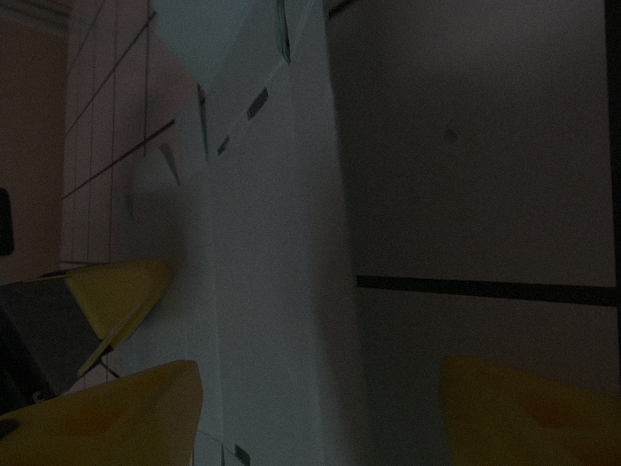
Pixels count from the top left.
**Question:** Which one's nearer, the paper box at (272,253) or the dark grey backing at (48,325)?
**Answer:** The paper box.

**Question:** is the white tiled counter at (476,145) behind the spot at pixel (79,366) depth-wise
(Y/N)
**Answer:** N.

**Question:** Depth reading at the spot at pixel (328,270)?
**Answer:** Around 139 millimetres.

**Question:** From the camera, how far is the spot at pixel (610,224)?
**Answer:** Around 78 millimetres.

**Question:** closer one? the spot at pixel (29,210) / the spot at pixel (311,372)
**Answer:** The spot at pixel (311,372).

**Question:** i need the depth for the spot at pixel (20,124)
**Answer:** Around 635 millimetres.

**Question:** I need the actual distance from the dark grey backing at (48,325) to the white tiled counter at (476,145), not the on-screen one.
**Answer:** Around 210 millimetres.

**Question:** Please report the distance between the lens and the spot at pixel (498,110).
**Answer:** Around 96 millimetres.

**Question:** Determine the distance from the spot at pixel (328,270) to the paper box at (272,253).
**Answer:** Around 35 millimetres.

